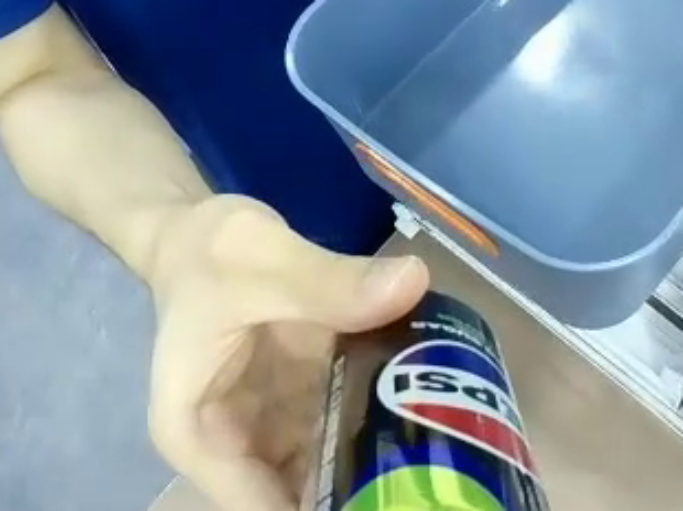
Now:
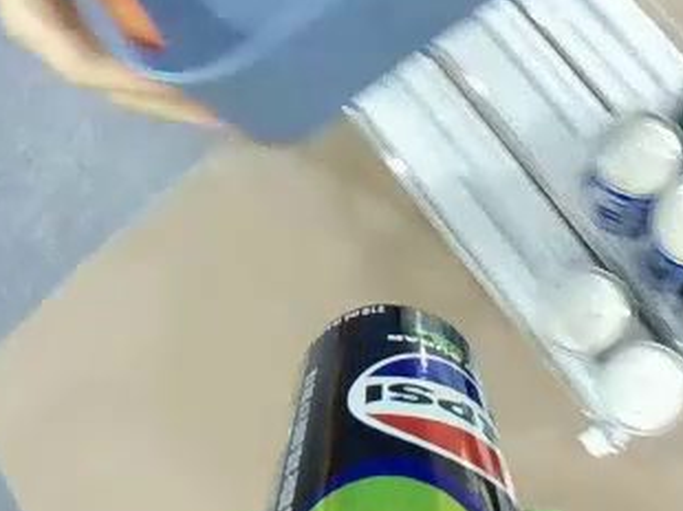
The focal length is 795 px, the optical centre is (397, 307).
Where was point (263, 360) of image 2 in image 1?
hidden
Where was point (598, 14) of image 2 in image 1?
hidden
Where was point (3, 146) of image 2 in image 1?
[20, 365]
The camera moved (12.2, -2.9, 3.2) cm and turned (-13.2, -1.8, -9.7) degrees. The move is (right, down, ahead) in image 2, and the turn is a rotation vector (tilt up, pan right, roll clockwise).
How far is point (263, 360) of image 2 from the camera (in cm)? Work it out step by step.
Same point in image 1: hidden, so can't triangulate
Depth ≈ 61.1 cm
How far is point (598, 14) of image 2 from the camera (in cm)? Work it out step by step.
Same point in image 1: hidden, so can't triangulate
Depth ≈ 56.9 cm
